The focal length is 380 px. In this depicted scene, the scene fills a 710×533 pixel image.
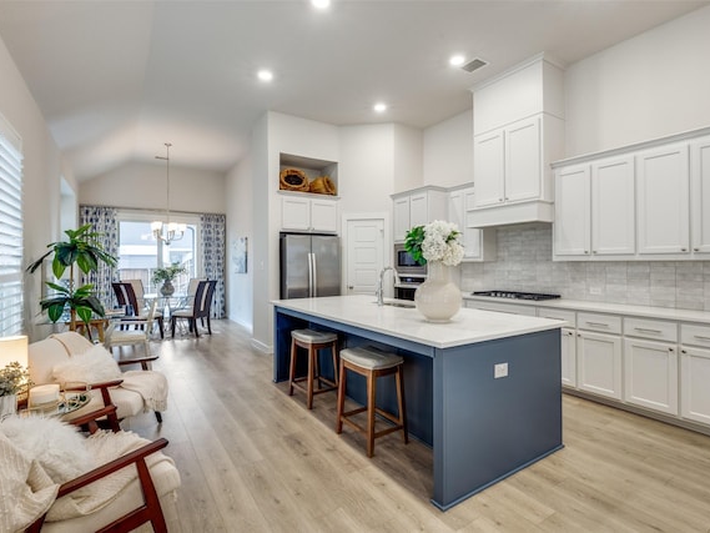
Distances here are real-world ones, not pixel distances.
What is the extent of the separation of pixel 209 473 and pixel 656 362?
11.1 ft

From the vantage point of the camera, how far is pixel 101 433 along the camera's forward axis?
6.59ft

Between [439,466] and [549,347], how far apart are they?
1.11m

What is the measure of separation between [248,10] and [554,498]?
4188 mm

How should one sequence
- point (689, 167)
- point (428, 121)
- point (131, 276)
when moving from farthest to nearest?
point (131, 276)
point (428, 121)
point (689, 167)

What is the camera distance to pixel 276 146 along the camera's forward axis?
5.46 metres

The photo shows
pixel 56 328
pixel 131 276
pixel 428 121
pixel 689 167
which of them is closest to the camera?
pixel 689 167

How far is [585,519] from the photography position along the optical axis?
1873mm

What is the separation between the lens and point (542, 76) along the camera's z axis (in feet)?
12.8

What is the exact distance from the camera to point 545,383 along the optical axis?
8.08 ft

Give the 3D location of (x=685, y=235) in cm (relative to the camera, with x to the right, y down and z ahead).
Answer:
(267, -25, 296)

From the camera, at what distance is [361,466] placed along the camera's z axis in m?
2.43

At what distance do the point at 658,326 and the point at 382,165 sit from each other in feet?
13.5

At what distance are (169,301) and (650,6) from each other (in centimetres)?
851

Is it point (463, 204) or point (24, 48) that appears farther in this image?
point (463, 204)

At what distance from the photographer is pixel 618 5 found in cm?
313

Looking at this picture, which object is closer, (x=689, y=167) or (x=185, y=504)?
(x=185, y=504)

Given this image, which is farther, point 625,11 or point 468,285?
point 468,285

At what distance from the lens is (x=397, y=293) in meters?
5.75

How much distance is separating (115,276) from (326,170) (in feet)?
16.7

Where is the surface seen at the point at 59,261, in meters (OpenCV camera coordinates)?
(-3.00, -0.05, 3.91)

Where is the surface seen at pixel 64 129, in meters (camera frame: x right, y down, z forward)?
(-3.72, -1.76, 4.92)

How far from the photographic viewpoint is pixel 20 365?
221 centimetres
